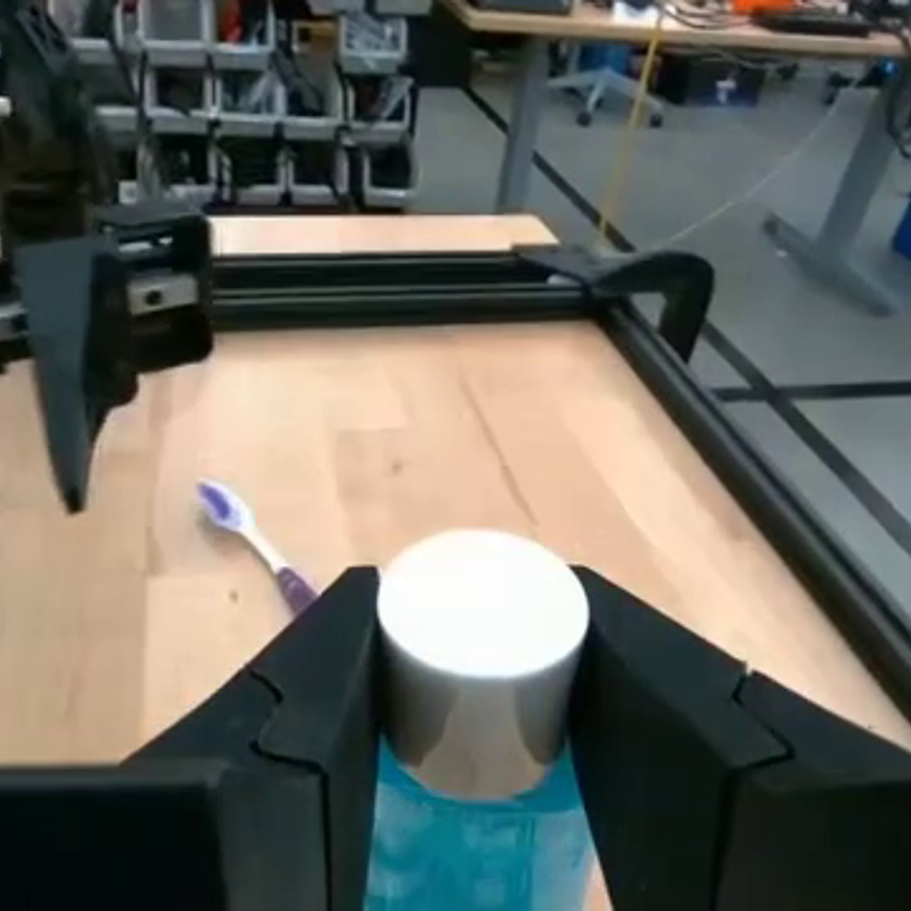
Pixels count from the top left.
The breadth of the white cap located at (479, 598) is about 19 mm.
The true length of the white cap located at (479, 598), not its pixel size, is 28 mm.
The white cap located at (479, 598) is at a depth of 86 mm.
